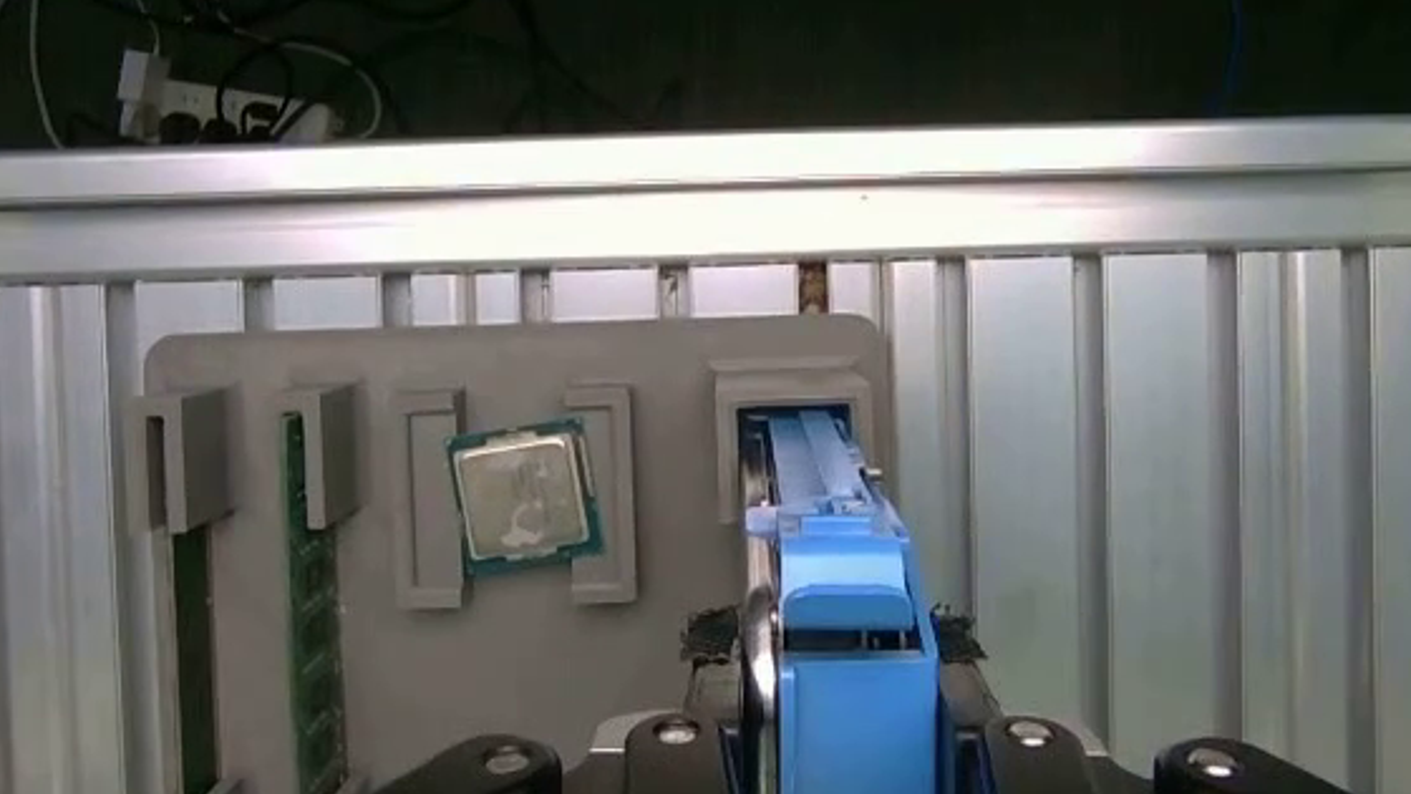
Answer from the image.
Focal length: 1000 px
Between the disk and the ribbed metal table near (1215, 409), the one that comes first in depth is the disk.
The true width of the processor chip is 3.6 centimeters.
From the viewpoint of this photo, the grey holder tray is 27.2 centimeters away.
